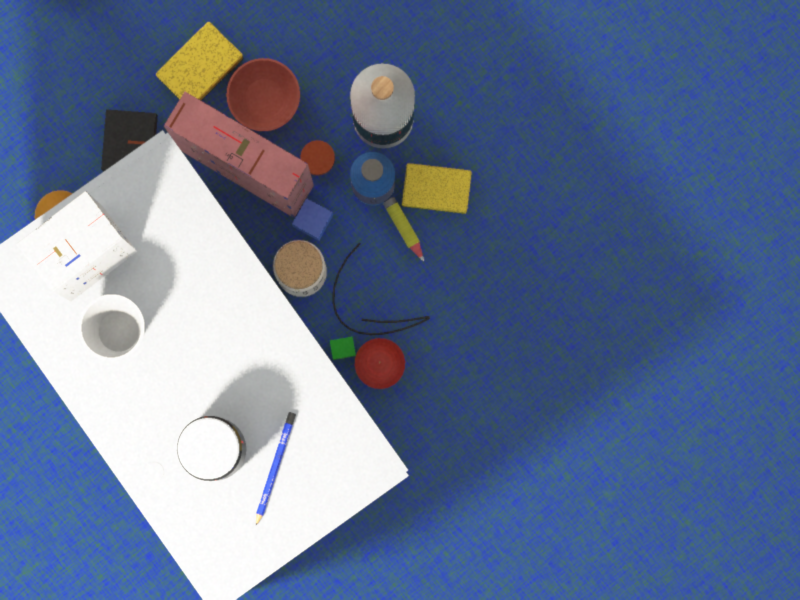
Of the spot at pixel (145, 450) and the cube at (312, 219), the one in front from the camera's view is the spot at pixel (145, 450).
Of the spot at pixel (287, 286) and the pencil at (275, 466), the one in front from the camera's view is the pencil at (275, 466).
Of the spot at pixel (280, 342) and the spot at pixel (293, 90), the one in front from the camera's view is the spot at pixel (280, 342).
